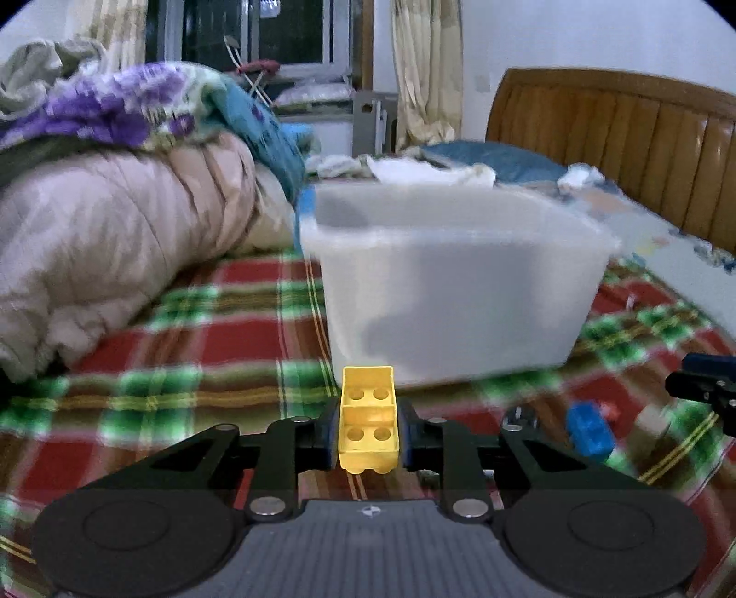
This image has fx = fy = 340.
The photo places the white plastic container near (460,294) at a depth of 24 centimeters.
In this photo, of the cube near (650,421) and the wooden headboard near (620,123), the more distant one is the wooden headboard.
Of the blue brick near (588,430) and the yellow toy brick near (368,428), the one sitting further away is the blue brick.
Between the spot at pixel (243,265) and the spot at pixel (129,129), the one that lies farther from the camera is the spot at pixel (243,265).
